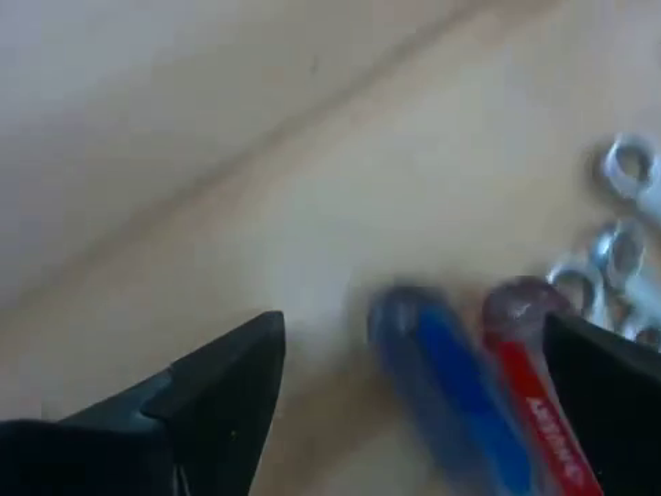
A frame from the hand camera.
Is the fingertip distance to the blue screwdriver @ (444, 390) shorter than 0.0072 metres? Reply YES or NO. NO
